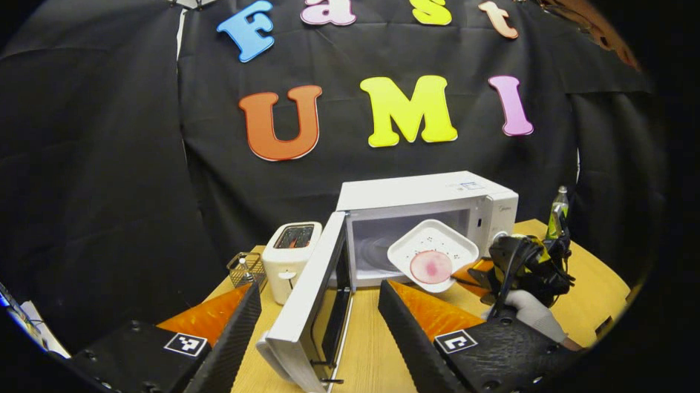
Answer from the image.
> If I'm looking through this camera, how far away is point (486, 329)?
0.074 meters
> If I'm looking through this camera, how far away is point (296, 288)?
0.226 meters
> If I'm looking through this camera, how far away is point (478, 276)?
0.310 meters
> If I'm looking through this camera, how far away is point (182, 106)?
0.688 meters
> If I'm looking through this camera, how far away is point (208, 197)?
0.788 meters
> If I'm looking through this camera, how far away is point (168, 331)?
0.062 meters
